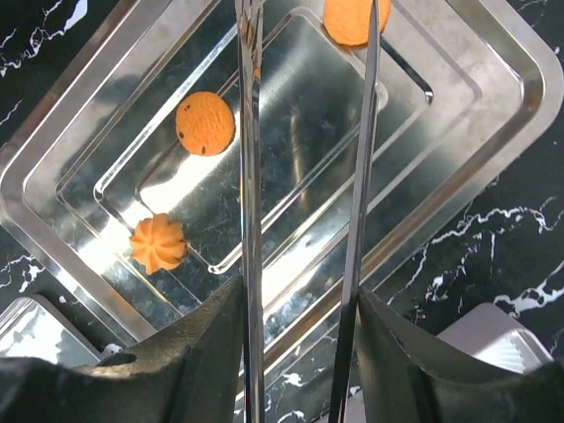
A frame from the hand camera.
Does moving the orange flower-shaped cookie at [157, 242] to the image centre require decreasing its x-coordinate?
no

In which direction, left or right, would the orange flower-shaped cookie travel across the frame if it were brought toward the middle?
right

